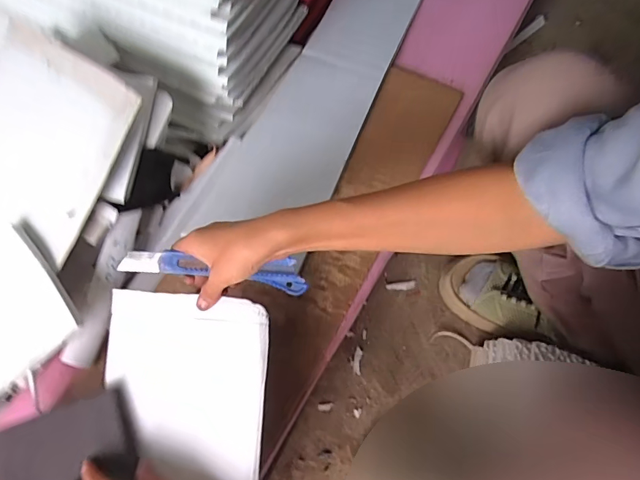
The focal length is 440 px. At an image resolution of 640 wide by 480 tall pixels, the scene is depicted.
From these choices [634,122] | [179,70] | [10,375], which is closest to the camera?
[634,122]

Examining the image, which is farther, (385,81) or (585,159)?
(385,81)

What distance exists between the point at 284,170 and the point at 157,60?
22.1 cm

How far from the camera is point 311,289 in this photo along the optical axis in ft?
1.738

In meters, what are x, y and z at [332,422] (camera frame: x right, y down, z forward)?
(0.015, 0.229, 0.567)

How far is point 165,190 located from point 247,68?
7.64 inches

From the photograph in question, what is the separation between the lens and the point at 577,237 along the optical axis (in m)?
0.295

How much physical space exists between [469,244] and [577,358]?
0.872 ft

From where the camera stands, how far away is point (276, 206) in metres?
0.573

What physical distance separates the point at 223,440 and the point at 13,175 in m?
0.358

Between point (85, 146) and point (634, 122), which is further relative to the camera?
point (85, 146)

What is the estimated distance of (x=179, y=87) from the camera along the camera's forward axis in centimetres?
57.6

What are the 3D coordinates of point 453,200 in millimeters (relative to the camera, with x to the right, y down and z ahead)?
(101, -30, 334)

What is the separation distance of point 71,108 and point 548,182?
0.460 metres

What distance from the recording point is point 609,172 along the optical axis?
266 mm

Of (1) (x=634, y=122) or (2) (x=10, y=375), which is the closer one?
(1) (x=634, y=122)

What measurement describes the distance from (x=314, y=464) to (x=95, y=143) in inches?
17.68

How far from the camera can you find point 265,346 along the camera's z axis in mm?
401

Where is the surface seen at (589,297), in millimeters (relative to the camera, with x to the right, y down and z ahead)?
(265, 56, 443)

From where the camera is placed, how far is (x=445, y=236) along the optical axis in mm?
343

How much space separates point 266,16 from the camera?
1.883ft

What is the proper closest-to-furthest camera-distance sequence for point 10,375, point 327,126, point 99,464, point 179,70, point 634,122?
1. point 634,122
2. point 99,464
3. point 10,375
4. point 179,70
5. point 327,126

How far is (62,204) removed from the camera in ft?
1.514
